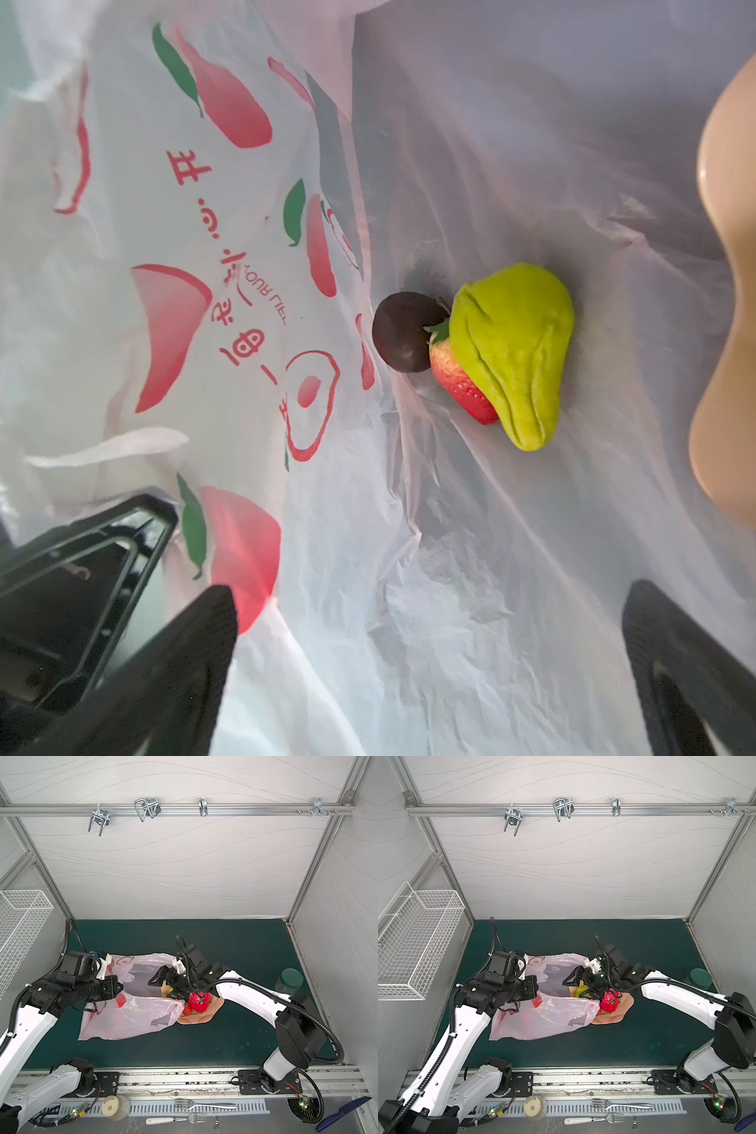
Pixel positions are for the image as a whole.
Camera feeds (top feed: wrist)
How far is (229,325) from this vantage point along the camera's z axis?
0.196m

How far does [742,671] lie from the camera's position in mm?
61

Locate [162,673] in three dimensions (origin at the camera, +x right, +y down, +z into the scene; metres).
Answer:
(-0.036, 0.047, 0.077)

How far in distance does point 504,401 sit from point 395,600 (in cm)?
21.5

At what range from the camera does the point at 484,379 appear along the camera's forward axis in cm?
23.0

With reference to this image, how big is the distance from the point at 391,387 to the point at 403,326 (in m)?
0.066

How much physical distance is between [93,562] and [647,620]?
16.7cm

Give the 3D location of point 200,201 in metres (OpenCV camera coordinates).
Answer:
(-0.073, -0.069, 0.185)

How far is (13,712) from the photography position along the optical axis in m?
0.158

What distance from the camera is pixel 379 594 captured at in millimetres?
361

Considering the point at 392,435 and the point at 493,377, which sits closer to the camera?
the point at 493,377

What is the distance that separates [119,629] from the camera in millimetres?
164

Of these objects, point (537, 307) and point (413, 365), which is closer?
point (537, 307)

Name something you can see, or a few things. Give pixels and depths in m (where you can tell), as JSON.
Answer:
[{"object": "dark purple fruit", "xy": [401, 332], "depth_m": 0.304}, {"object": "green pear", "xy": [518, 347], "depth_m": 0.212}, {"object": "strawberry", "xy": [461, 386]}]

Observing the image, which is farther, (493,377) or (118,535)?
(493,377)

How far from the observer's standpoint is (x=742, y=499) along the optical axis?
0.409 ft

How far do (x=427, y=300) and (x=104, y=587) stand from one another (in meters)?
0.232

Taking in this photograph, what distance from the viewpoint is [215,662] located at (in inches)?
3.73
